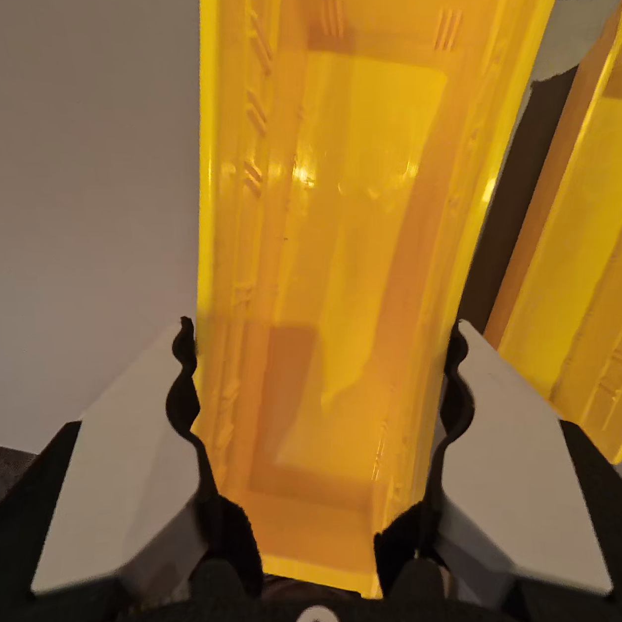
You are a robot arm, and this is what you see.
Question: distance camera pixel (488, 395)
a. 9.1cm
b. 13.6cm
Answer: a

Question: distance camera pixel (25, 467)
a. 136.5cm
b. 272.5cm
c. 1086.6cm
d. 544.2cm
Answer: a

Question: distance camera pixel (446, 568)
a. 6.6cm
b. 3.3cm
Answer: a

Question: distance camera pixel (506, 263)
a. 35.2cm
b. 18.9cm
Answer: a

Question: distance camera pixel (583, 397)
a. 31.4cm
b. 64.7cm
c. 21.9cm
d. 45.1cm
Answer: a

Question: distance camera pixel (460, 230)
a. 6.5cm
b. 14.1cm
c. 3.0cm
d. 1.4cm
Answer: b

